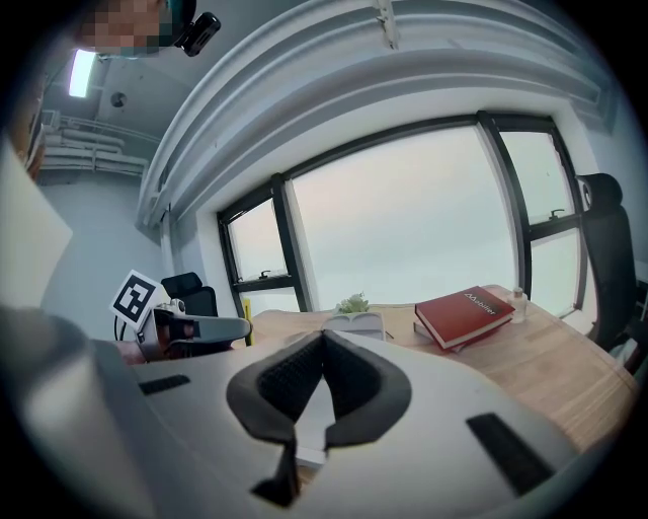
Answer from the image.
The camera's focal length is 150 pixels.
From the viewpoint of this photo, the spot at <262, 150> is 86.2 cm away.
From the camera's viewpoint, the farther of the spot at <304, 170> and the spot at <458, 228> is the spot at <304, 170>.
From the spot at <458, 228> to the spot at <262, 150> it is 136.9 cm.
The spot at <322, 121> has a depth from the camera of 68.8 cm.
The vector from the spot at <322, 121> to the spot at <379, 293> has a length of 114.3 cm.
